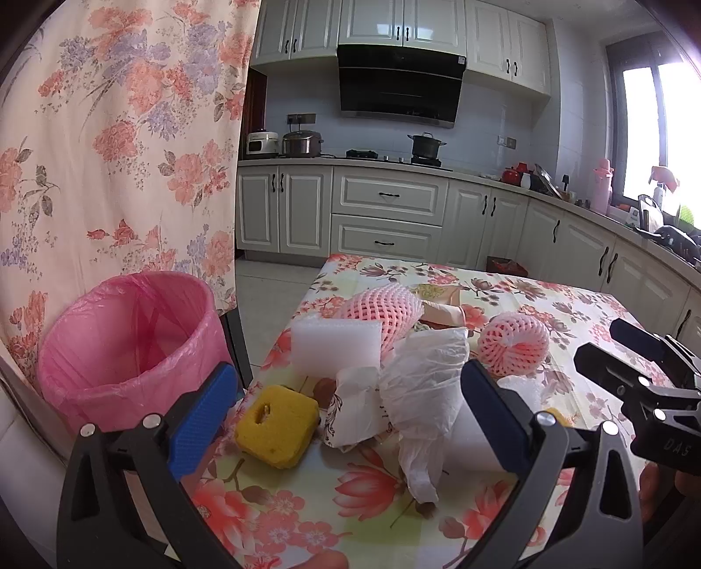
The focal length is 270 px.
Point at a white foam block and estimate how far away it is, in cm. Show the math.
Location: (327, 346)
Opposite edges: (291, 346), (380, 350)
Span in the image = √((380 − 291)² + (350 − 346)²) = 89 px
Actual span ≈ 8.1 cm
Depth = focal length × actual span ÷ span in the image = 270 × 8.1 ÷ 89 = 24.6 cm
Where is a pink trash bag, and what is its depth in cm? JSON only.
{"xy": [142, 340], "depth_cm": 32.6}
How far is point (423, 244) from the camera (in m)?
1.745
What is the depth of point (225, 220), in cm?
62.9
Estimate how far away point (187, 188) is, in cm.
47.1
